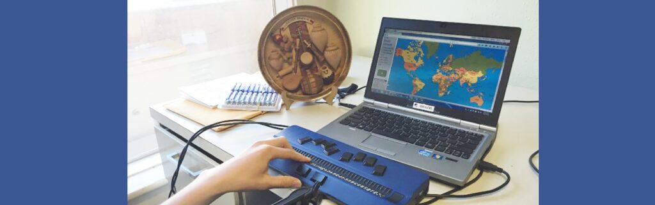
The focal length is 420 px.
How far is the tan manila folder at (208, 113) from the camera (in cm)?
111.4
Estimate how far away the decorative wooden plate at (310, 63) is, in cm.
115.7
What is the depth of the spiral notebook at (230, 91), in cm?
119.9
